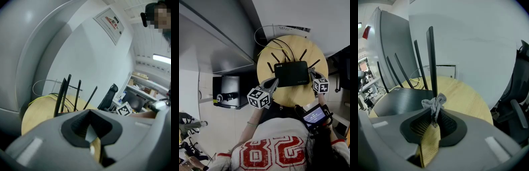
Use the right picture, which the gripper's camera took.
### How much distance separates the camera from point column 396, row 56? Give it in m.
0.145

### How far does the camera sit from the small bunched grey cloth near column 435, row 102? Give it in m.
0.110

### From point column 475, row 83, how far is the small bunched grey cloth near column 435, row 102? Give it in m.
0.395

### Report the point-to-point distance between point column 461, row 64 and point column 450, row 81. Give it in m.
0.151

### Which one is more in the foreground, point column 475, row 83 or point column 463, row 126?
point column 463, row 126

